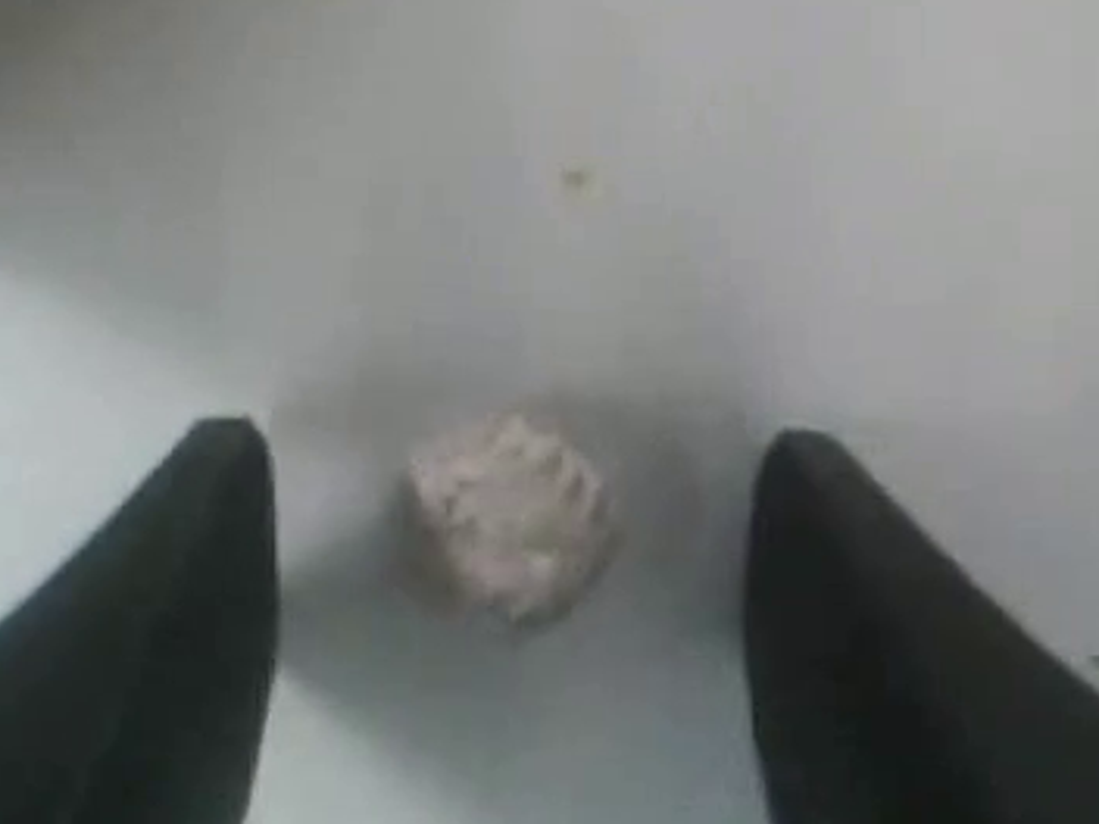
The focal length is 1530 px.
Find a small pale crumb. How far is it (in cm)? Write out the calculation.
Position in the image: (507, 522)
Opposite edges: (428, 442), (587, 588)
Apparent span = sqrt((587 - 428)^2 + (588 - 442)^2) = 216 px
True span ≈ 1.7 cm
Distance = focal length * true span / apparent span = 1530 * 1.7 / 216 = 12.0 cm
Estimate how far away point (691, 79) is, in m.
0.13
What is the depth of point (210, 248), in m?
0.13
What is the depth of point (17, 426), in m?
0.13
